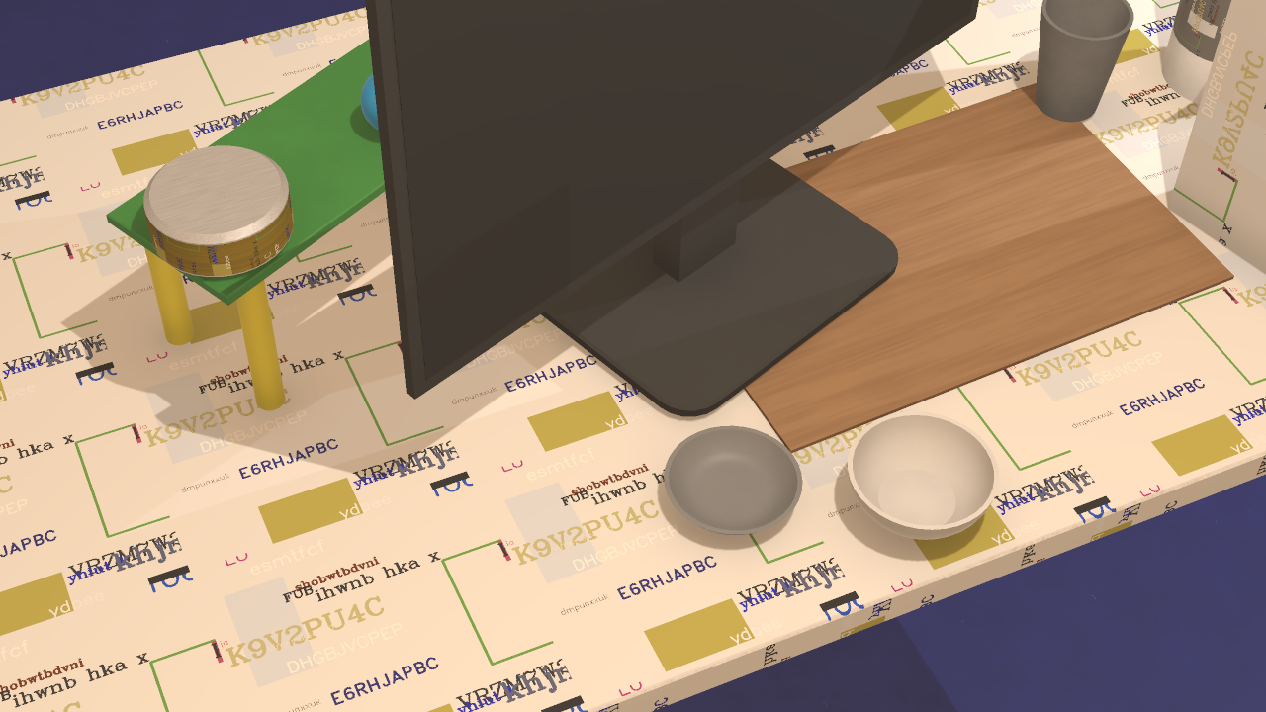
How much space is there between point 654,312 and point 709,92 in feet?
0.564

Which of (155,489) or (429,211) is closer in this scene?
(429,211)

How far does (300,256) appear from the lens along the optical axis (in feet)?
4.354

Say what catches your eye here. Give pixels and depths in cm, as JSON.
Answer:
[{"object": "cup", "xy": [1078, 54], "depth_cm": 137.6}, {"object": "bowl", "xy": [922, 475], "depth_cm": 120.3}]

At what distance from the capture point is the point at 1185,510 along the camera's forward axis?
2075 mm

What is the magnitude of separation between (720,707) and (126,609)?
2.895 feet

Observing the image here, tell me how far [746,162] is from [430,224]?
11.18 inches

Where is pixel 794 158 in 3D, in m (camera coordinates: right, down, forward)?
(0.117, -0.143, 1.404)

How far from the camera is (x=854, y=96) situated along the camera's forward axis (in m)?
1.311

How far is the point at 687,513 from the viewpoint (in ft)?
3.825

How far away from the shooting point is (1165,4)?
1.534m

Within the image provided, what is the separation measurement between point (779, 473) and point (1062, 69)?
406mm

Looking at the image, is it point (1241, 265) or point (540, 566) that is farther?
point (1241, 265)

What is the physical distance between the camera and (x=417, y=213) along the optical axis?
40.53 inches

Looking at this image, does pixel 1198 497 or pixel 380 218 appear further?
pixel 380 218

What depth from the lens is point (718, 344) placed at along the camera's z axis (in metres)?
1.261

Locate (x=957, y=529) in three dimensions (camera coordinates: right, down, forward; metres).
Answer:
(0.192, 0.103, 1.144)

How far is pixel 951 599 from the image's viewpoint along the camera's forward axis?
1991 millimetres
